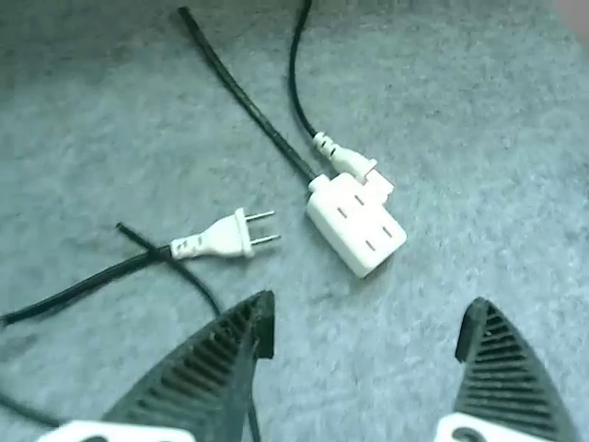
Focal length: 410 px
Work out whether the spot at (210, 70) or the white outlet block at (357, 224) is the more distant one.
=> the spot at (210, 70)
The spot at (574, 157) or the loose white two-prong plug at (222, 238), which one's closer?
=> the loose white two-prong plug at (222, 238)
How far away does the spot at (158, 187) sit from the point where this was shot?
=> 0.221 m
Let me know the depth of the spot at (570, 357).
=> 0.237 m
